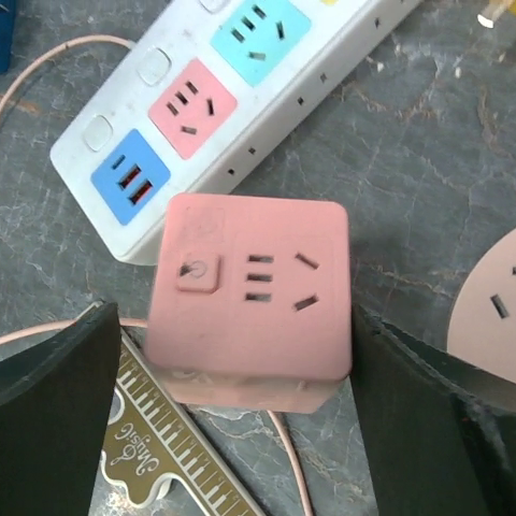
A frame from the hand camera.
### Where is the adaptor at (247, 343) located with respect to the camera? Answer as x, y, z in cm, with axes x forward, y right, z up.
(13.2, 0.3, -2.4)

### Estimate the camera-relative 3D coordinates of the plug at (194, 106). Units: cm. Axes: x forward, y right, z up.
(20.1, -1.9, 6.6)

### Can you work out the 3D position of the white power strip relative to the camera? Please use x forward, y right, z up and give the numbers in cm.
(19.4, -0.1, 8.1)

